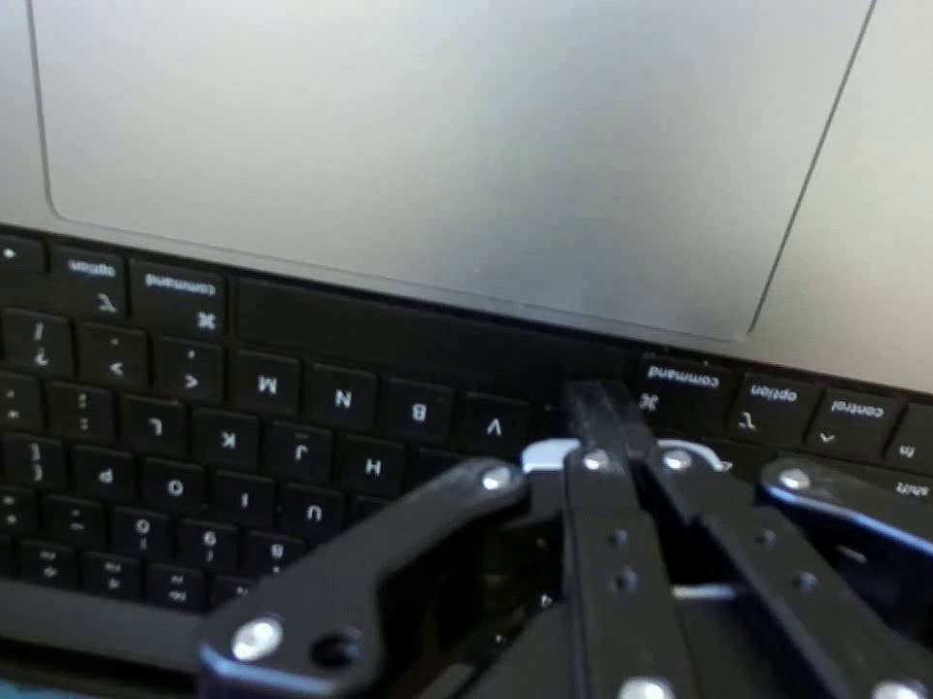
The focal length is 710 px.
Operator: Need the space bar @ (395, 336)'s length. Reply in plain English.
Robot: Maybe 92 millimetres.
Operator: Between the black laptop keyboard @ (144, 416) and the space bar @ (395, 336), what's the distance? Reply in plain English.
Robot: About 71 millimetres.
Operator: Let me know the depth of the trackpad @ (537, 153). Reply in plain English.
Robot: Close to 147 millimetres.
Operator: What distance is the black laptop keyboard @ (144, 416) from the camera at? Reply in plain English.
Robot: Roughly 184 millimetres from the viewpoint.
